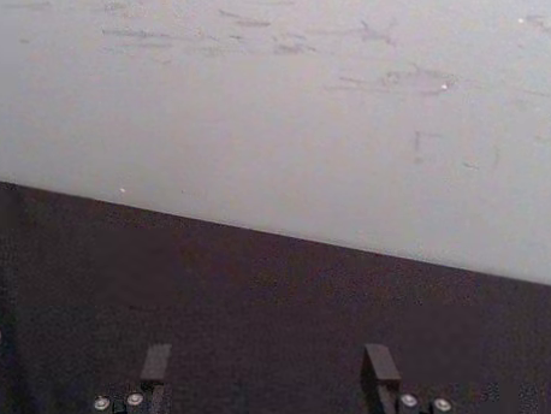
* **viewer distance to the spot at pixel (x=330, y=360):** 32.1cm
* **the spot at pixel (x=304, y=324) depth from viewpoint:** 34.5cm
* **distance from camera to the spot at pixel (x=415, y=214):** 42.2cm
* **3D distance between the spot at pixel (x=64, y=181) and the spot at pixel (x=415, y=214):** 33.5cm
* **spatial distance the spot at pixel (x=484, y=380) to the spot at pixel (x=304, y=324):** 12.5cm
* **the spot at pixel (x=4, y=6) depth from viewpoint:** 38.1cm
